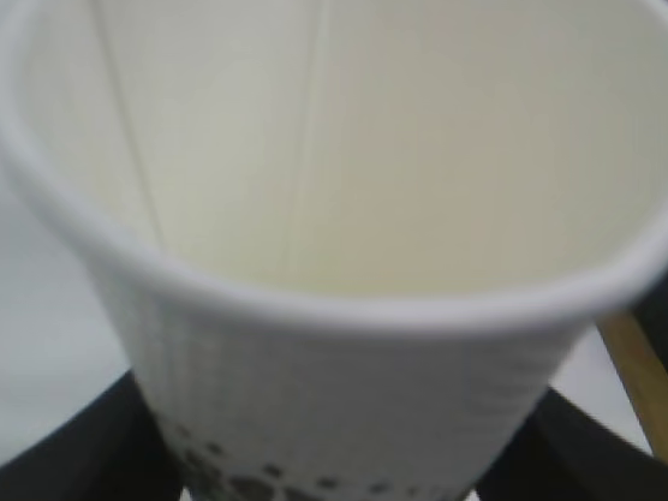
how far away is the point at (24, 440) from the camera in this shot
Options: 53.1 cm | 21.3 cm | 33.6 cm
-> 21.3 cm
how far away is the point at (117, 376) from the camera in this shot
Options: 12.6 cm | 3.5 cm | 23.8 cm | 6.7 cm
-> 23.8 cm
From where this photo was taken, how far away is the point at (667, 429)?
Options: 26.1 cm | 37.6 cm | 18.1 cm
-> 26.1 cm
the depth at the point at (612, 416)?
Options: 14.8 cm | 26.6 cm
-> 26.6 cm
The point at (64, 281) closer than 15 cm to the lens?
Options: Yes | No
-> No
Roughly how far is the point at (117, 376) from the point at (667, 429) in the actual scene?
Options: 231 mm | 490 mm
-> 231 mm
